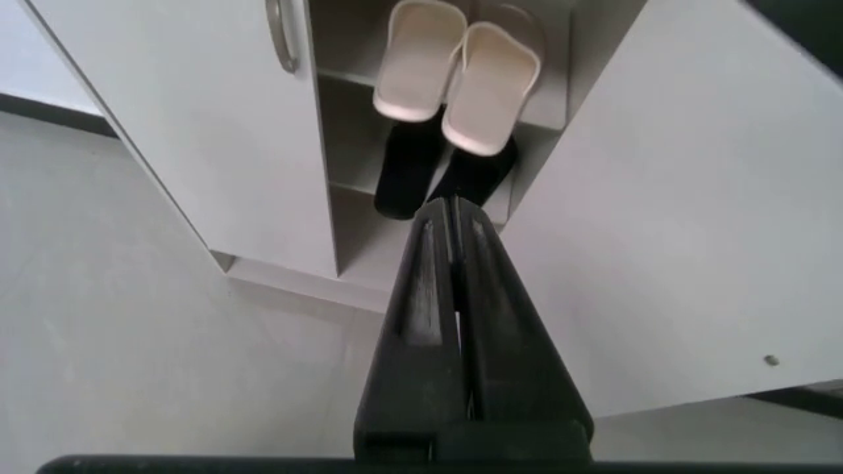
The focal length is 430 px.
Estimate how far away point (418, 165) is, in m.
0.726
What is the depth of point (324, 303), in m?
1.021
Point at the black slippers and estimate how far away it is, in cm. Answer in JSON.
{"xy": [401, 178], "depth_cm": 71.6}
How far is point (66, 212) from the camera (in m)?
1.046
